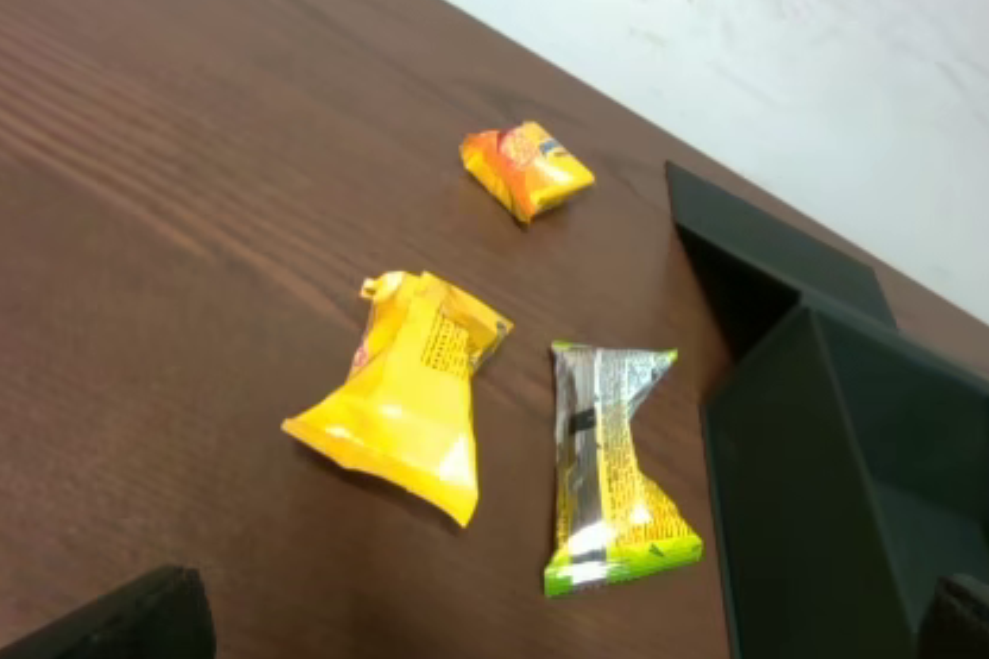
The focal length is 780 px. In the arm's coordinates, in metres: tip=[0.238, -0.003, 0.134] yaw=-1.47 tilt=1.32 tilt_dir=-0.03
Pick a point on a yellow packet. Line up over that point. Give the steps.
Yellow packet: at (393, 424)
Going straight down, the gripper lands: below the picture
Error right in the picture ≈ 0.001 m
Error up in the picture ≈ 0.118 m
Picture right, in the arm's axes = (cos(yaw), sin(yaw)) = (cos(-1.47), sin(-1.47)) = (0.101, -0.995)
Picture up, in the arm's axes = (-sin(yaw), cos(yaw)) = (0.995, 0.101)
Move = error right * picture right + error up * picture up = 0.001 * (0.101, -0.995) + 0.118 * (0.995, 0.101) = (0.118, 0.011) m
New position = tip + move = (0.238, -0.003) + (0.118, 0.011) = (0.356, 0.008) m
Distance to move = sqrt(0.118^2 + 0.011^2) = 0.119 m
Already lined up (within 0.02 m)? 0.119 >= 0.02, so no
